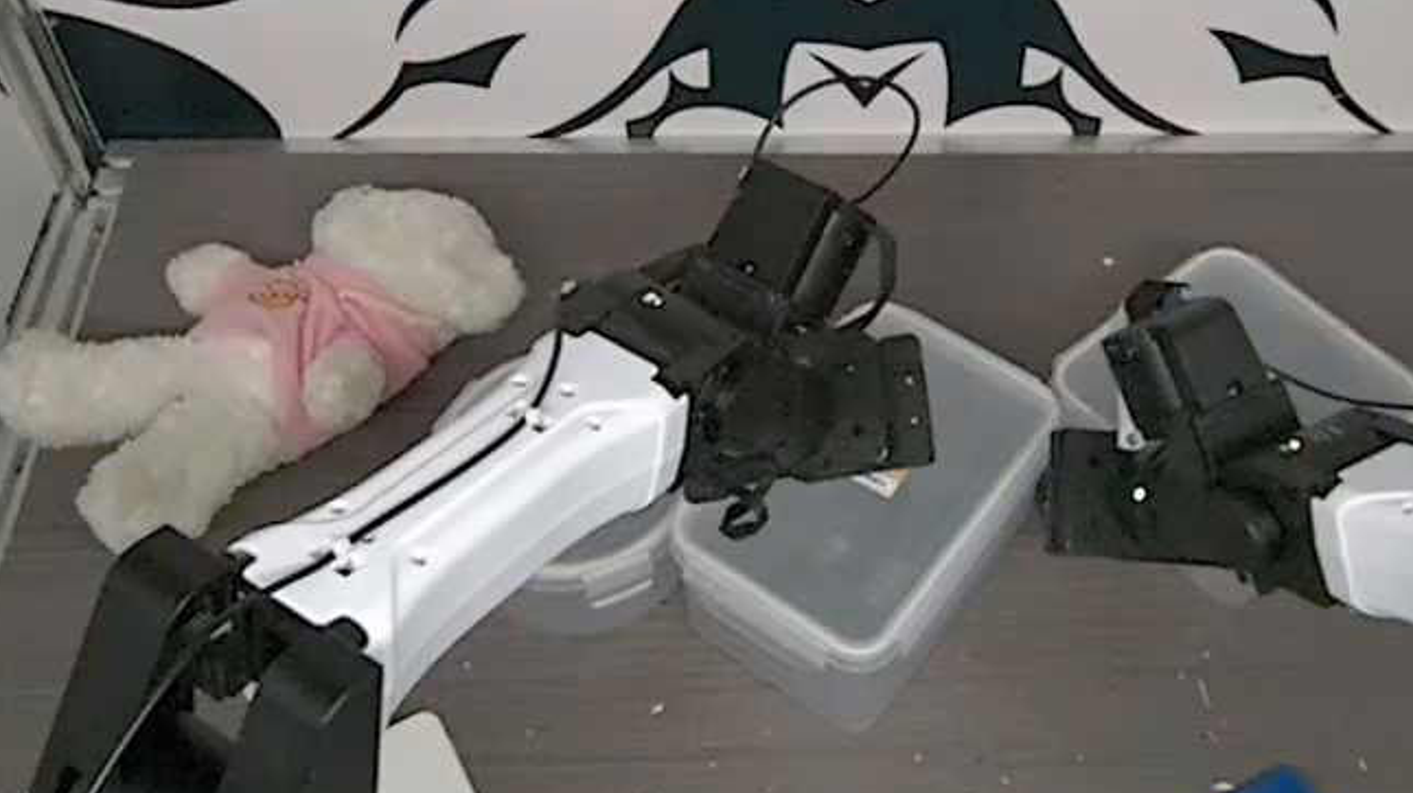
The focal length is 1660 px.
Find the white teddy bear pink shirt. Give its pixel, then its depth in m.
(246, 358), 1.000 m
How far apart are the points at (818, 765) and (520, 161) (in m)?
0.529
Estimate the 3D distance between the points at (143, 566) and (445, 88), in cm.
76.5
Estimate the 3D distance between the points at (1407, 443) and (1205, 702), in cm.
32.0
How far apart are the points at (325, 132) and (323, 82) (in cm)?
5.7
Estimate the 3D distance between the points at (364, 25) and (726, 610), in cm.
53.7
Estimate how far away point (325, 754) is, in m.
0.469
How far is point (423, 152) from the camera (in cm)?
122.7
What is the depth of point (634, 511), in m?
0.634
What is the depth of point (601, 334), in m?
0.639
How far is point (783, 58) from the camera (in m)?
1.210
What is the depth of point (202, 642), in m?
0.530
